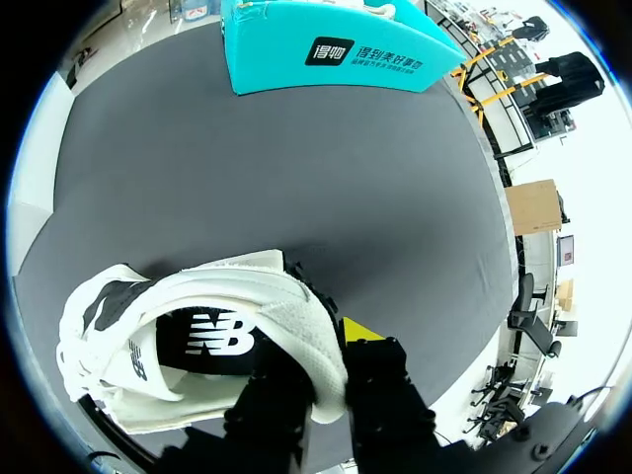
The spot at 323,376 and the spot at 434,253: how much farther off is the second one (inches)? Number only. 10
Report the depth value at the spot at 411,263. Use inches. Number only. 12
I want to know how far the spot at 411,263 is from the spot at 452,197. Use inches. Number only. 7
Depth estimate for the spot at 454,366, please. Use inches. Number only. 14
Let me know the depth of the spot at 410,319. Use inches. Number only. 12
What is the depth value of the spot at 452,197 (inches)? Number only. 14
